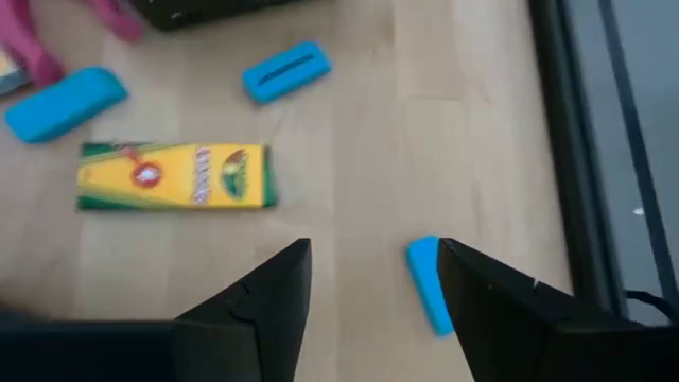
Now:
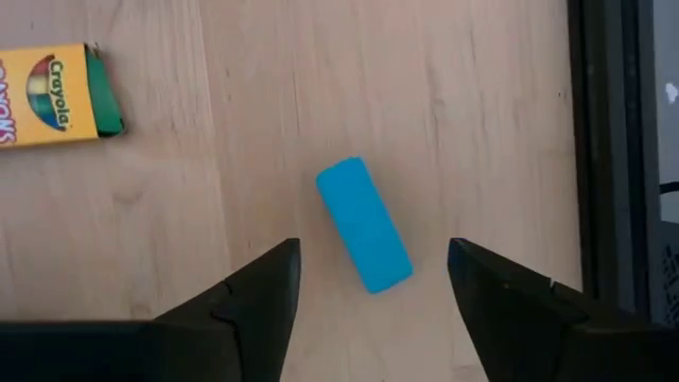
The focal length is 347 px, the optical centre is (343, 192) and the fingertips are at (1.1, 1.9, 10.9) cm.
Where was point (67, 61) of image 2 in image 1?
[252, 154]
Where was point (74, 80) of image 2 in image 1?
[254, 167]
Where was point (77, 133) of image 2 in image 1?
[247, 202]
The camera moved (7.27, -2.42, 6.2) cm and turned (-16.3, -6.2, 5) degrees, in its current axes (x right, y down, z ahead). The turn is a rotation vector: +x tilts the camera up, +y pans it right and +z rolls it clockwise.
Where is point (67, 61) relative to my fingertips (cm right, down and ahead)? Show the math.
Same point in image 1: (252, 154)
Lens distortion: small
With the camera's turn undone = (252, 154) rotated by (16.3, 6.2, -5) degrees = (279, 57)
Parallax in x = 279 − 67 = 212 px
Pixels from centre = 279 − 343 = -64 px
Depth = (focal length × move right − pixels from centre × move ahead) ÷ parallax = (347 × 7.27 − (-64) × 6.2) ÷ 212 = (2522.69 − (-396.8)) ÷ 212 = 2919.49 ÷ 212 = 13.8 cm
Right of the camera ≈ -11.2 cm
Down from the camera ≈ -5.3 cm
Offset = (right, down, depth) − fingertips = (-11.2, -5.3, 13.8) − (1.1, 1.9, 10.9) = (-12.3, -7.2, 2.9) cm
If I closed now, would that point be between the fingertips? no
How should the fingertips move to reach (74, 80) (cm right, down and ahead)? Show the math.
Same point in image 1: (254, 167)
Lens distortion: small
With the camera's turn undone = (254, 167) rotated by (16.3, 6.2, -5) degrees = (283, 71)
Parallax in x = 283 − 74 = 209 px
Pixels from centre = 283 − 343 = -60 px
Depth = (focal length × move right − pixels from centre × move ahead) ÷ parallax = (347 × 7.27 − (-60) × 6.2) ÷ 209 = (2522.69 − (-372)) ÷ 209 = 2894.69 ÷ 209 = 13.9 cm
Right of the camera ≈ -11.0 cm
Down from the camera ≈ -4.5 cm
Offset = (right, down, depth) − fingertips = (-11.0, -4.5, 13.9) − (1.1, 1.9, 10.9) = (-12.1, -6.4, 3.0) cm
If I closed now, would that point be between the fingertips? no
